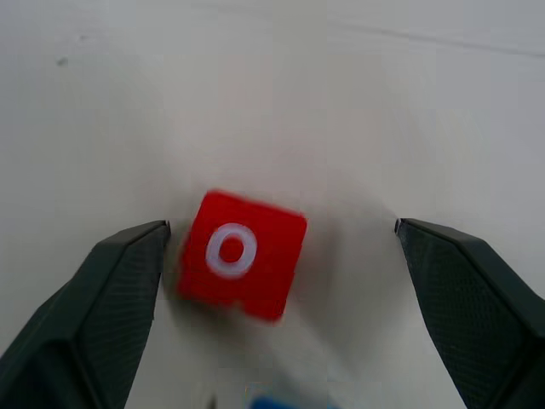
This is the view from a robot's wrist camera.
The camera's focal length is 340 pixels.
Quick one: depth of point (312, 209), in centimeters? 11.2
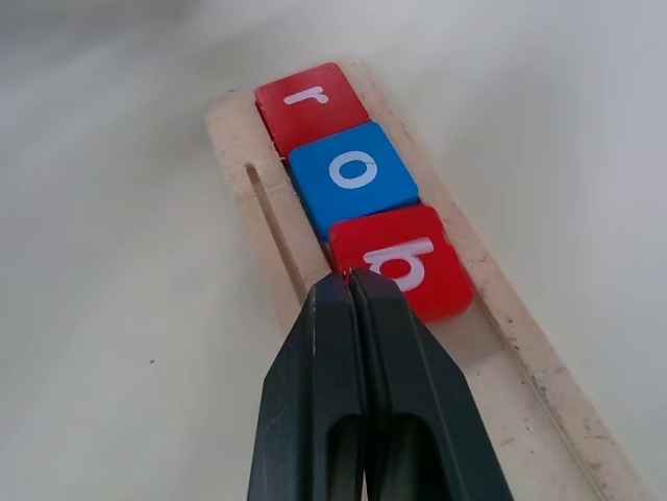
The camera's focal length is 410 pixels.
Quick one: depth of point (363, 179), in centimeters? 11.9
